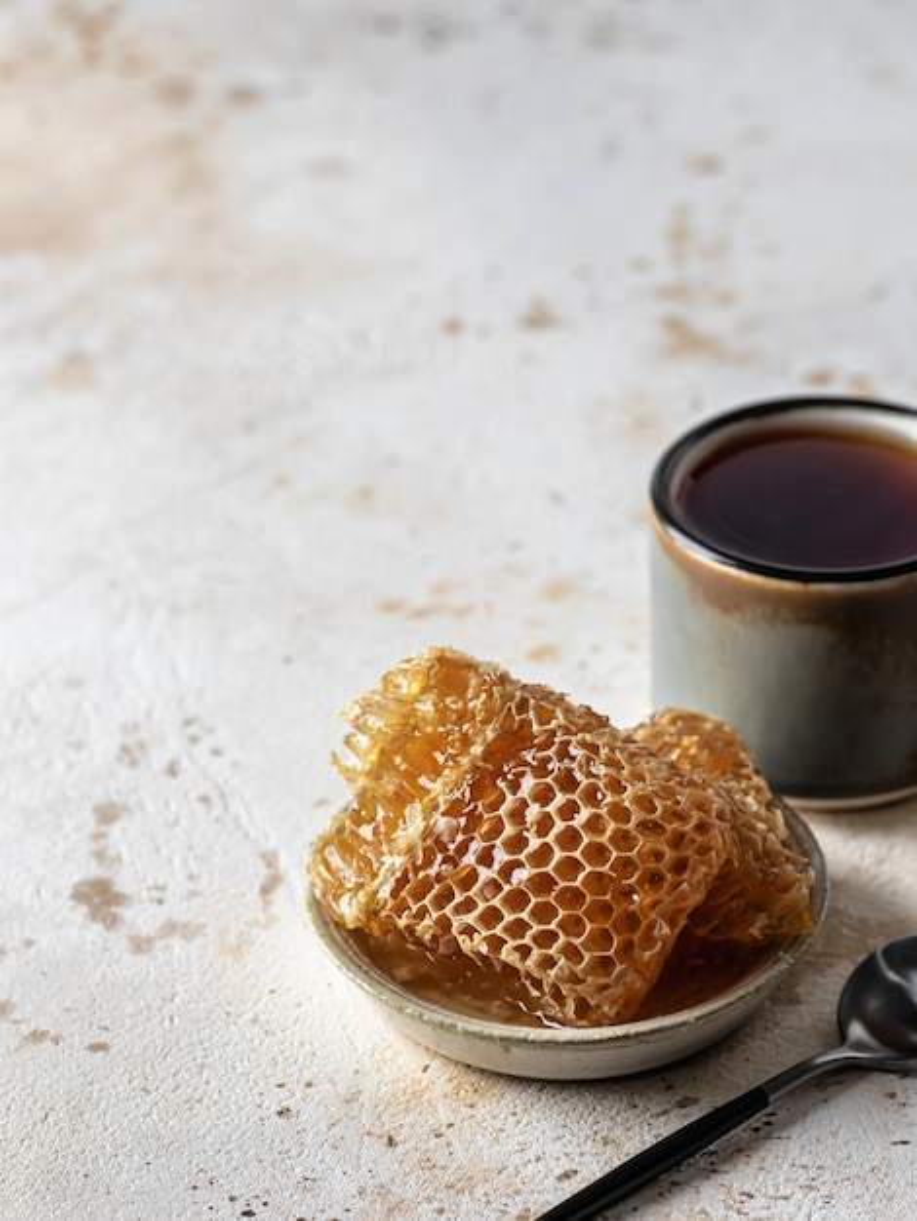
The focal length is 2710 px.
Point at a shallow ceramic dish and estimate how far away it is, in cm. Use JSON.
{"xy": [576, 1042], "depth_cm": 61.5}
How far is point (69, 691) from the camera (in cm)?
80.2
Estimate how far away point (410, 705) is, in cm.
64.5
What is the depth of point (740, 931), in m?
0.635
